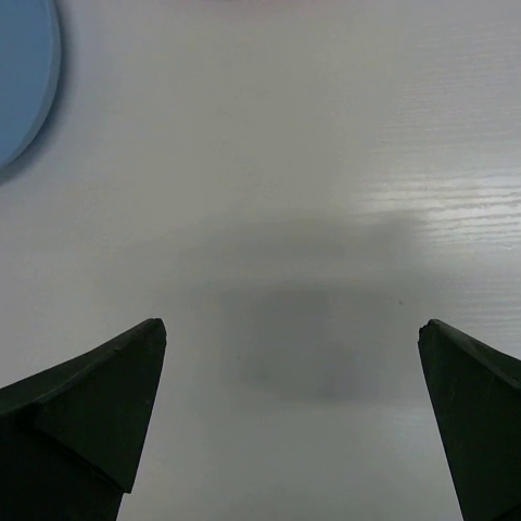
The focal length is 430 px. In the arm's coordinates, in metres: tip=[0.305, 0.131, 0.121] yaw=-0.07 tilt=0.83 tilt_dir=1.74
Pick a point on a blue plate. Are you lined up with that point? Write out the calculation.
Blue plate: pixel (2, 48)
Where the gripper would land, going straight down: (345, 288)
Gap right in the picture ≈ -0.260 m
Gap up in the picture ≈ 0.178 m
Picture right, in the arm's axes = (cos(yaw), sin(yaw)) = (cos(-0.07), sin(-0.07)) = (0.998, -0.070)
Picture up, in the arm's axes = (-sin(yaw), cos(yaw)) = (0.070, 0.998)
Move = gap right * picture right + gap up * picture up = -0.260 * (0.998, -0.070) + 0.178 * (0.070, 0.998) = (-0.247, 0.196) m
Target = tip + move = (0.305, 0.131) + (-0.247, 0.196) = (0.058, 0.327) m
Distance to move = sqrt((-0.247)^2 + 0.196^2) = 0.315 m
Lined up (within 0.02 m)? 0.315 >= 0.02, so no
